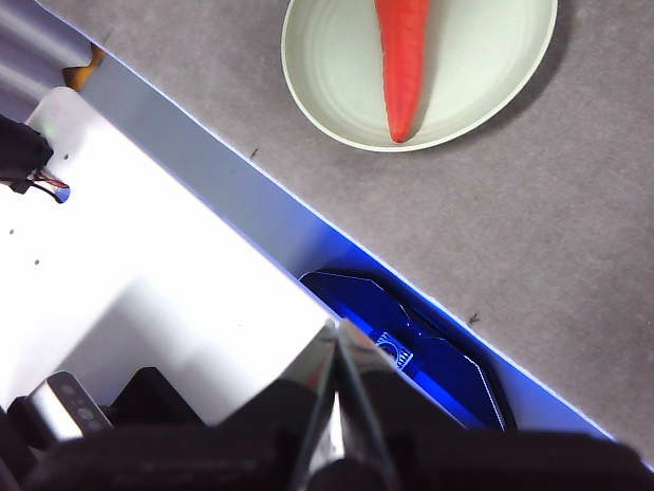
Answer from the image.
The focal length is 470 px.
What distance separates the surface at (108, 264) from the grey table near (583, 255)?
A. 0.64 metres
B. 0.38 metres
B. 0.38 metres
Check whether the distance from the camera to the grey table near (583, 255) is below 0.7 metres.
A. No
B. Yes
B. Yes
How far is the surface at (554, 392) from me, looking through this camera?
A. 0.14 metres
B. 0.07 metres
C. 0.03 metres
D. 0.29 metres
D. 0.29 metres
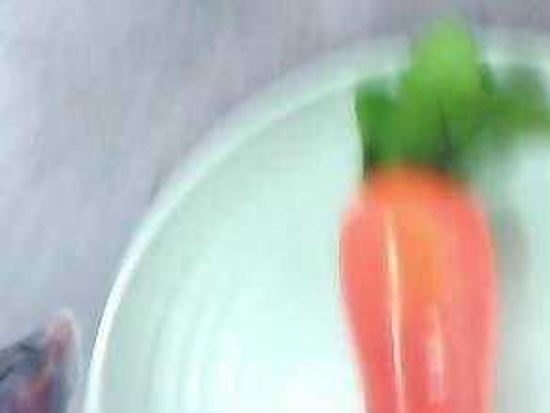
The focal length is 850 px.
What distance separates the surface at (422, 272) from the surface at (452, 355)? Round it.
0.02 metres.
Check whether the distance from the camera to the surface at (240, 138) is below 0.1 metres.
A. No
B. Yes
A. No
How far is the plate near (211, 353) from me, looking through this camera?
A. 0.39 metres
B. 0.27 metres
B. 0.27 metres
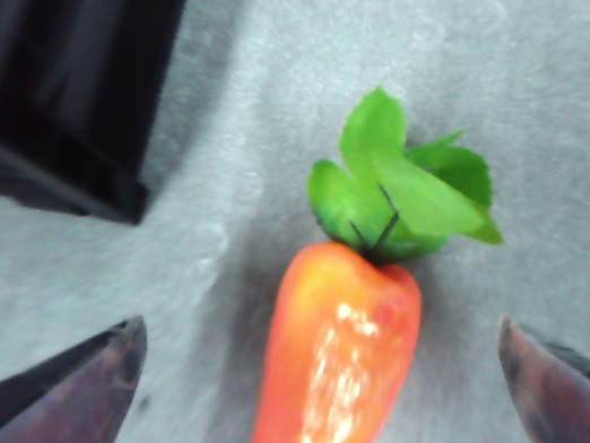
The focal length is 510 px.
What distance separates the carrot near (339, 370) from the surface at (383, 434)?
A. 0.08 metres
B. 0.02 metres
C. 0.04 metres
C. 0.04 metres
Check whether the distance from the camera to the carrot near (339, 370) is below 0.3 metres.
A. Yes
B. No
A. Yes
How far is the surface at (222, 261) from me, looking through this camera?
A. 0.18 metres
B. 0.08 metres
A. 0.18 metres
